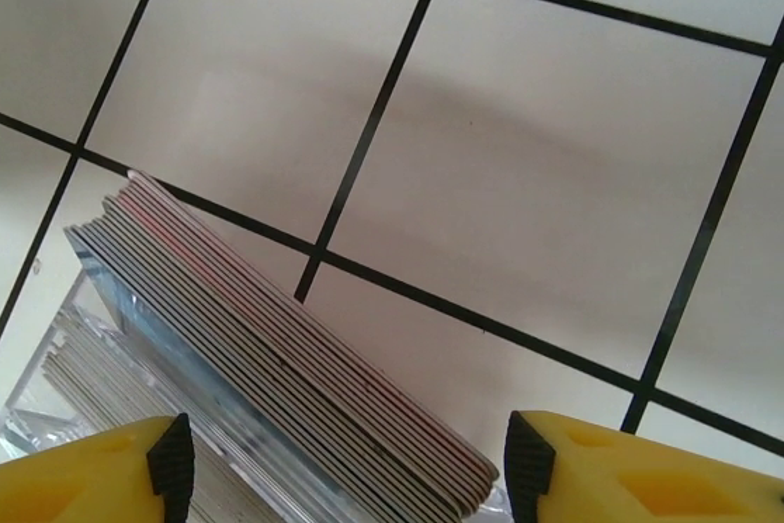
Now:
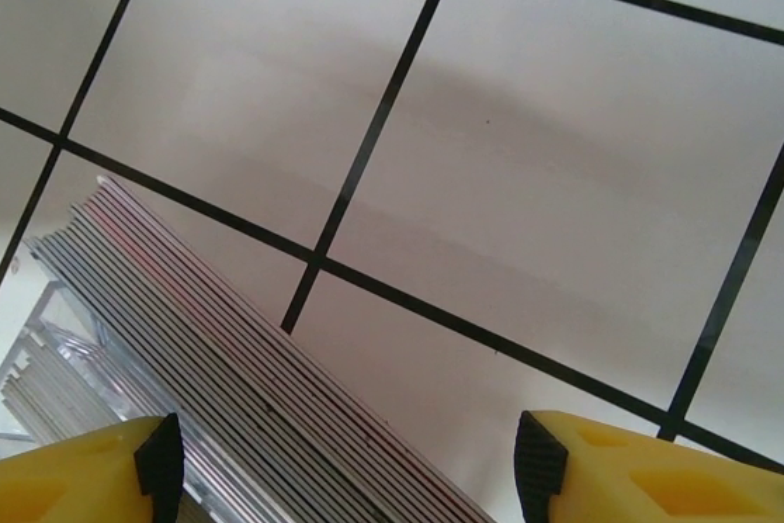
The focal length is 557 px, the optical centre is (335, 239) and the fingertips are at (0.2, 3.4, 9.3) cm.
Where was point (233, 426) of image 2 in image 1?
[253, 380]
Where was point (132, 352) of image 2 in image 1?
[164, 321]
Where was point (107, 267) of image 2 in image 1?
[140, 250]
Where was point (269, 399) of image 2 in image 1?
[283, 356]
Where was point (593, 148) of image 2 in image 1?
[571, 149]
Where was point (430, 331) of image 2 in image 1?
[423, 313]
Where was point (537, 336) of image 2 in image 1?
[519, 318]
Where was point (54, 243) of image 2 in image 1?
[92, 230]
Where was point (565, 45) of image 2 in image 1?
[545, 55]
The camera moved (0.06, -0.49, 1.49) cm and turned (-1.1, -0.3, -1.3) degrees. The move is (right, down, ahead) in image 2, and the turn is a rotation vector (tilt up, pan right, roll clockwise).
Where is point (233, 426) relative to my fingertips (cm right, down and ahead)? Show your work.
Match in image 1: (253, 380)
Lens distortion: small
Corrected for the turn = (253, 380) rotated by (1.1, 0.3, 1.3) degrees = (253, 367)
Shift in y = 367 − 426 = -59 px
Pixels from centre = 367 − 239 = 128 px
Depth = (focal length × move down − pixels from centre × move ahead) ÷ shift = (557 × (-0.49) − 128 × 1.49) ÷ (-59) = (-272.93 − 190.72) ÷ (-59) = -463.65 ÷ (-59) = 7.9 cm
Right of the camera = (x − centre x) × depth ÷ focal length = (233 − 335) × 7.9 ÷ 557 = -1.4 cm
Down from the camera = (y − centre y) × depth ÷ focal length = (426 − 239) × 7.9 ÷ 557 = 2.7 cm
From the fingertips = (right, down, depth) − fingertips = (-1.4, 2.7, 7.9) − (0.2, 3.4, 9.3) = (-1.6, -0.7, -1.4) cm
Would the fingertips close on that exact spot? maybe
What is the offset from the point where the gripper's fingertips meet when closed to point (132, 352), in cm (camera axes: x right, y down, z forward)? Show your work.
Match in image 1: (164, 321)
Lens distortion: small
Corrected for the turn = (164, 321) rotated by (1.1, 0.3, 1.3) degrees = (166, 306)
Shift in y = 306 − 352 = -46 px
Pixels from centre = 306 − 239 = 67 px
Depth = (focal length × move down − pixels from centre × move ahead) ÷ shift = (557 × (-0.49) − 67 × 1.49) ÷ (-46) = (-272.93 − 99.83) ÷ (-46) = -372.76 ÷ (-46) = 8.1 cm
Right of the camera = (x − centre x) × depth ÷ focal length = (132 − 335) × 8.1 ÷ 557 = -3.0 cm
Down from the camera = (y − centre y) × depth ÷ focal length = (352 − 239) × 8.1 ÷ 557 = 1.6 cm
From the fingertips = (right, down, depth) − fingertips = (-3.0, 1.6, 8.1) − (0.2, 3.4, 9.3) = (-3.2, -1.8, -1.2) cm
Would the fingertips close on that exact spot? no
